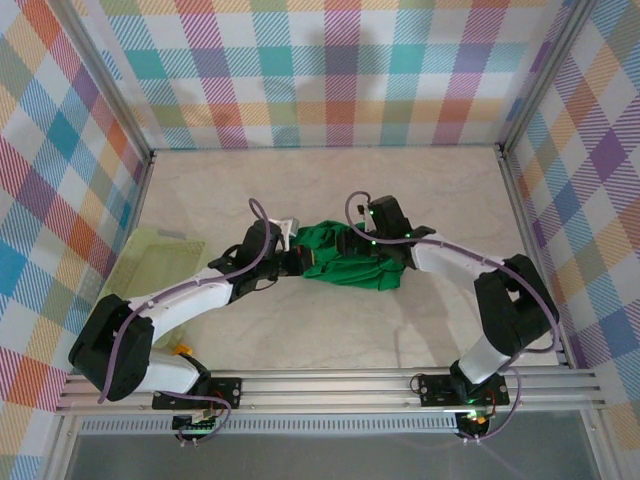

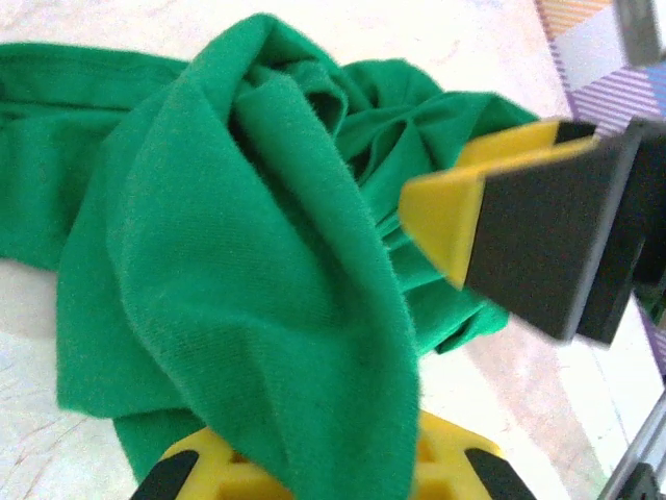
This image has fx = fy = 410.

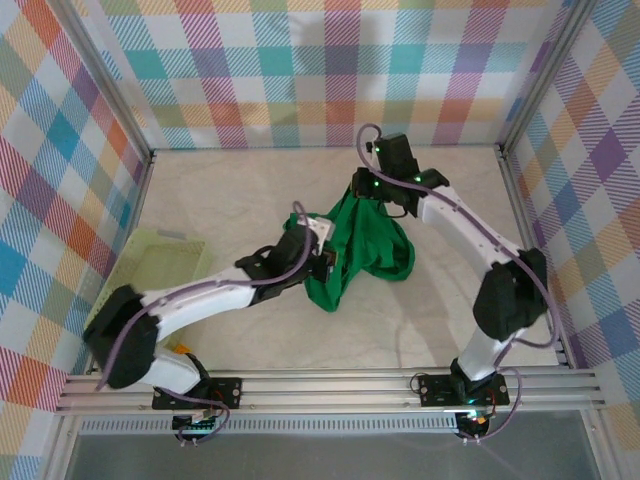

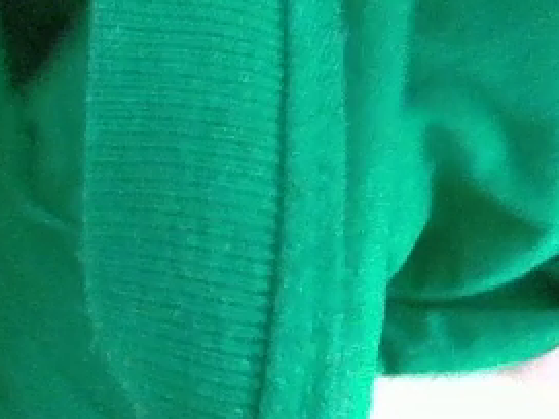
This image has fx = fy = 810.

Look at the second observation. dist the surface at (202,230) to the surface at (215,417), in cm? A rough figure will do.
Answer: 3 centimeters.
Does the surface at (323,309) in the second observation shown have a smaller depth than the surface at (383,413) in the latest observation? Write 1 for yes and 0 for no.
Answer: 1
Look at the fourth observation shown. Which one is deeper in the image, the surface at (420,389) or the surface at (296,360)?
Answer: The surface at (420,389).
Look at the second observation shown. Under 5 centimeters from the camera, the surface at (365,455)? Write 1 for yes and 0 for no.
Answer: 0
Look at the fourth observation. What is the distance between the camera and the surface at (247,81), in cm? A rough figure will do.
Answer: 7 centimeters.
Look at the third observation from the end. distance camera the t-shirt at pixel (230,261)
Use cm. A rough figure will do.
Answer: 8 centimeters.
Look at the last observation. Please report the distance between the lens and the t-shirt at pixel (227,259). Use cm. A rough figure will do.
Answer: 7 centimeters.
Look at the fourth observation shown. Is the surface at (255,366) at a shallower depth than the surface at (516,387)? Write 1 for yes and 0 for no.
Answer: 1
